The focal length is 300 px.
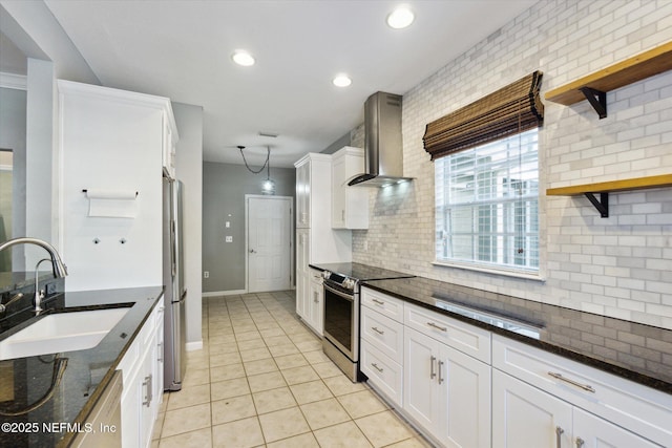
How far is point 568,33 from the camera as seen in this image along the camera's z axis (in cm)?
167

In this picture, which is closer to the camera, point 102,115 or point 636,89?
point 636,89

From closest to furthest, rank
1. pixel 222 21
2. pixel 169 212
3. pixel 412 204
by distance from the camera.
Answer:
1. pixel 222 21
2. pixel 169 212
3. pixel 412 204

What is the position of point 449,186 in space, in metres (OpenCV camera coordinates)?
(0.98, -0.32, 2.57)

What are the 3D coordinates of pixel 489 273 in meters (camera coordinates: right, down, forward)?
(1.08, 0.35, 2.11)

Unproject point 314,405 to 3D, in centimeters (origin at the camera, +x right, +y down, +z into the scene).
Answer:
(-17, 141, 233)

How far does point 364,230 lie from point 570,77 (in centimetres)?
254

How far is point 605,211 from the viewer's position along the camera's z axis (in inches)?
57.7

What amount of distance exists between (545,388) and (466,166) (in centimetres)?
166

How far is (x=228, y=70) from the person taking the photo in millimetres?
2643

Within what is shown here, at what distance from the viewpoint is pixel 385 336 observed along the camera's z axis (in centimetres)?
228

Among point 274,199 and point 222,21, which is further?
point 274,199

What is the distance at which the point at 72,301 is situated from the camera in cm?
184

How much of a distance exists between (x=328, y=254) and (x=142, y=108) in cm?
262

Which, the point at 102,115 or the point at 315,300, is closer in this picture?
the point at 102,115

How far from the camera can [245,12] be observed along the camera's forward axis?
75.8 inches

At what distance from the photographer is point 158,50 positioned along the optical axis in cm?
235

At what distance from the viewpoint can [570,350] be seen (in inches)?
43.2

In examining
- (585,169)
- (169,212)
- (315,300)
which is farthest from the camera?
(315,300)

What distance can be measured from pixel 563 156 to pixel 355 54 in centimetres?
164

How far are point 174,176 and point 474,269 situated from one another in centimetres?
302

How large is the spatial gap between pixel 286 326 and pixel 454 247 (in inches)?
105

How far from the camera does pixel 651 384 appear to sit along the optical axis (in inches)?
35.1
